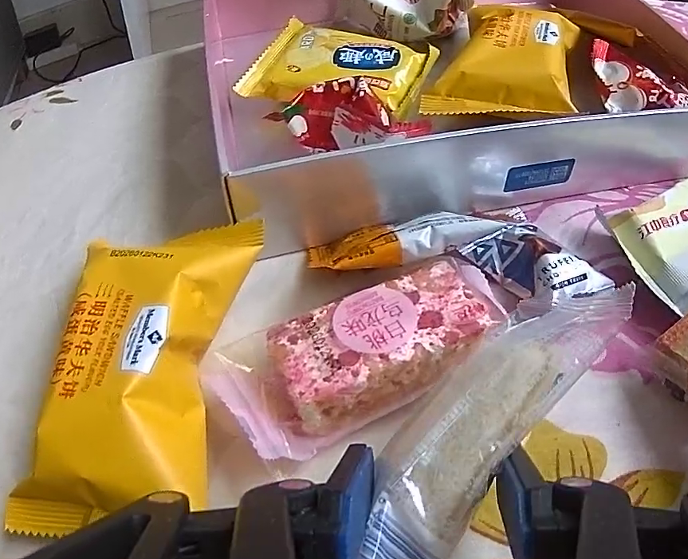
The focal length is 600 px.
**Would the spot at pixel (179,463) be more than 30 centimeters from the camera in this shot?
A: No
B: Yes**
A: No

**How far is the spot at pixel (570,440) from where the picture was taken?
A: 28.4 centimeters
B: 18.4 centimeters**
B: 18.4 centimeters

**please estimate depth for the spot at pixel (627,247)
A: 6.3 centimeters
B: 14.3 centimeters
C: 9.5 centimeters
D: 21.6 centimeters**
D: 21.6 centimeters

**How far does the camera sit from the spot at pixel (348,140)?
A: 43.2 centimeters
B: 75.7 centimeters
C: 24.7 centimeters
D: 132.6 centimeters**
C: 24.7 centimeters

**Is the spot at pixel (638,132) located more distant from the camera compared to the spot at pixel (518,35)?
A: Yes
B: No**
B: No

